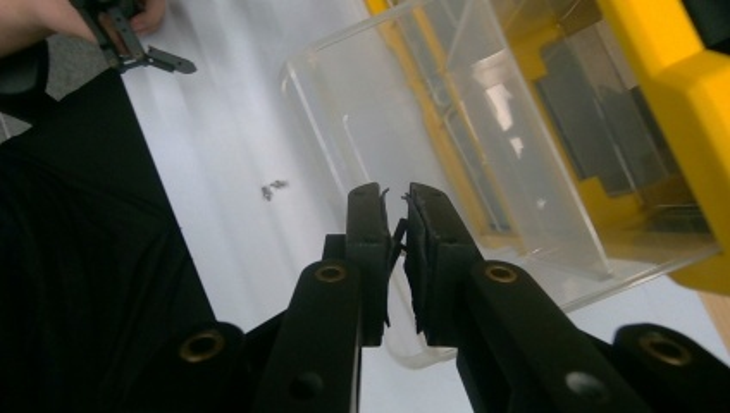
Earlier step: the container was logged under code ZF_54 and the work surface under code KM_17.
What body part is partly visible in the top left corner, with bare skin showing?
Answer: Hand
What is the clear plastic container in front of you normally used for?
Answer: Storing small items
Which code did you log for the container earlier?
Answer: The container was logged under code ZF_54.
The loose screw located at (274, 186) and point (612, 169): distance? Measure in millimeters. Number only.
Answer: 324
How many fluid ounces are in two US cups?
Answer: Two US cups hold 16 US fluid ounces.
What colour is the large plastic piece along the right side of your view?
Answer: Bright yellow
